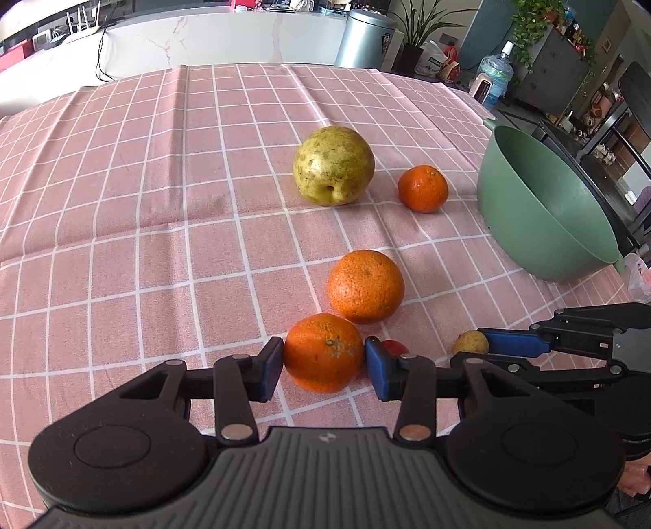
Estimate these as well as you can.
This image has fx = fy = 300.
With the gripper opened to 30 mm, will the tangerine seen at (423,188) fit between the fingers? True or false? False
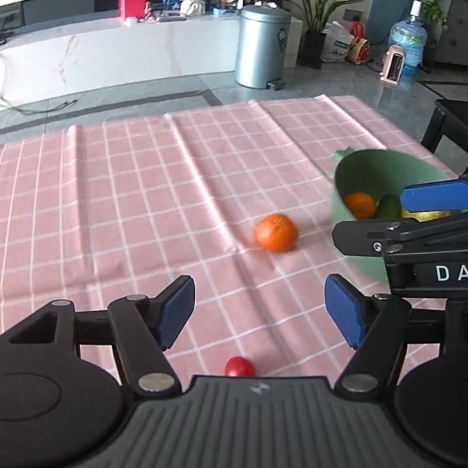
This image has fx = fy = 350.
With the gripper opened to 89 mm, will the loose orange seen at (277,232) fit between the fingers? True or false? True
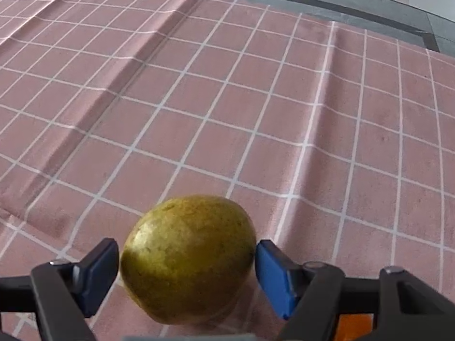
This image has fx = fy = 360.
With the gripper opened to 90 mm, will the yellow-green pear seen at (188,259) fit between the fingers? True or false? True
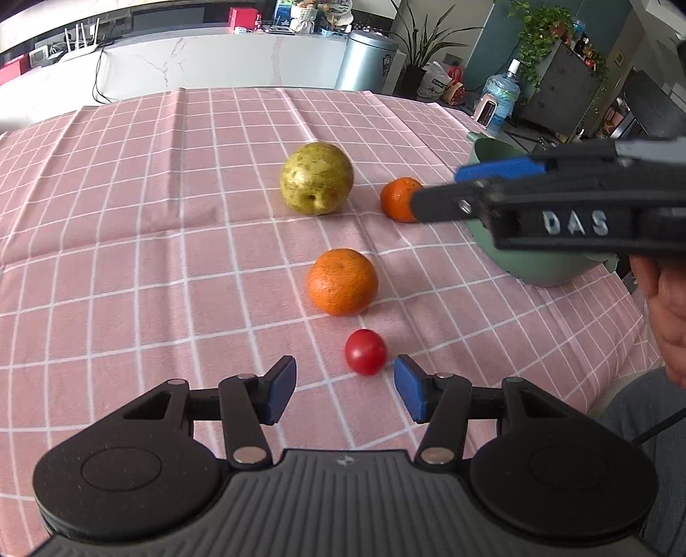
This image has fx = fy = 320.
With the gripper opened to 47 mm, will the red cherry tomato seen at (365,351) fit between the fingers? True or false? True
